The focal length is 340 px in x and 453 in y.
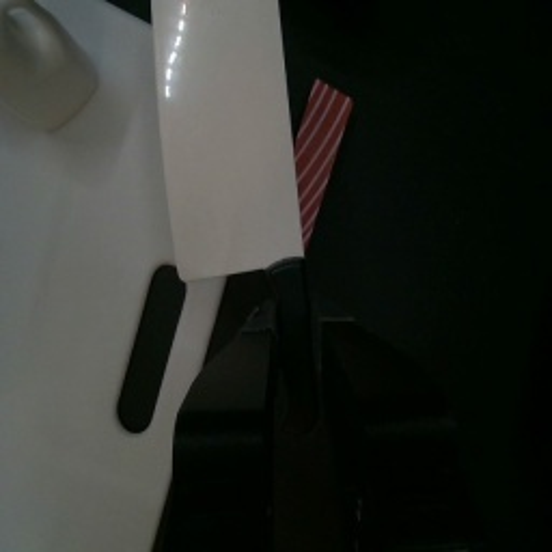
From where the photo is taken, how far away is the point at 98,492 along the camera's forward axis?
20.8 centimetres

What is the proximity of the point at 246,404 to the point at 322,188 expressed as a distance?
0.470 feet

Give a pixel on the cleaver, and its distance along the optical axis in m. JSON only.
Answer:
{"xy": [225, 136], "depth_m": 0.115}

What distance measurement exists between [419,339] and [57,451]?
0.763 ft

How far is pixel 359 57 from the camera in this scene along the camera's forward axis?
0.691 feet

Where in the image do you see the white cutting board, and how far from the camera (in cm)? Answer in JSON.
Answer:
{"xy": [76, 326], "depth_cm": 20.6}

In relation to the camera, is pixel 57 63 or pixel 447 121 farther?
pixel 447 121

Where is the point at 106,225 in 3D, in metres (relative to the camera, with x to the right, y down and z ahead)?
(-0.104, -0.022, 0.206)

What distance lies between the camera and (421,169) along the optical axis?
213 millimetres

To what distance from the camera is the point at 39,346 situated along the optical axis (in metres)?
0.21

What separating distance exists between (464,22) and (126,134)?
218 mm

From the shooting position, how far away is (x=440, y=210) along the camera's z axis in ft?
0.70

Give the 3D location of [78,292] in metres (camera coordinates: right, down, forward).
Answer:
(-0.122, 0.008, 0.206)

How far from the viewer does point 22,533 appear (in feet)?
0.68

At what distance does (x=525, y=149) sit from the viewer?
21.5cm

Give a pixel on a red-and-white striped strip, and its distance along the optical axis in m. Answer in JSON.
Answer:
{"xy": [320, 149], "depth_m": 0.202}

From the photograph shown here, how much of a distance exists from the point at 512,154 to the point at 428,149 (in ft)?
0.18

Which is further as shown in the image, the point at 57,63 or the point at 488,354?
the point at 488,354

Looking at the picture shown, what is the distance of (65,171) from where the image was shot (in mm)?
205
